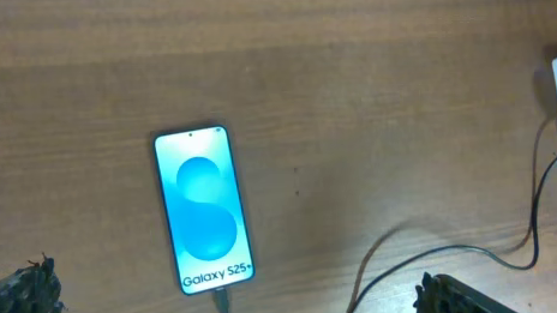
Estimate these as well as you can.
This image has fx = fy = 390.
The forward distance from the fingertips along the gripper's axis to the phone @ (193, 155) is 0.275 m.
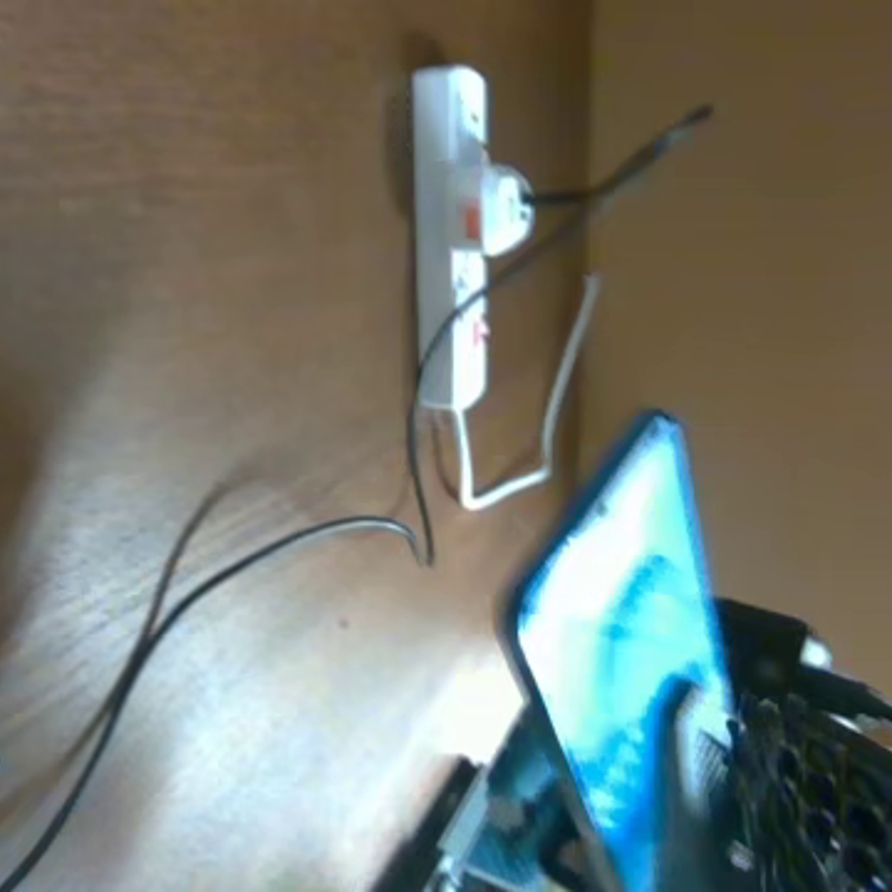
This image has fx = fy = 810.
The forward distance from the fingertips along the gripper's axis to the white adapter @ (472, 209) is 0.400 m.
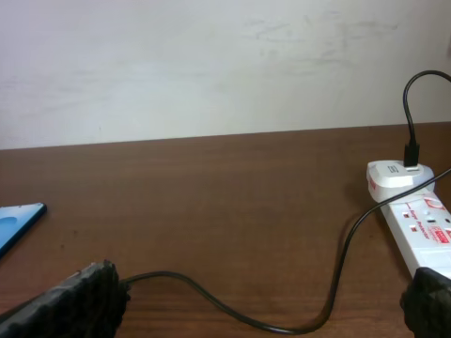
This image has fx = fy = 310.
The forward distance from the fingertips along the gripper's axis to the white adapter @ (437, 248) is 0.159 m.
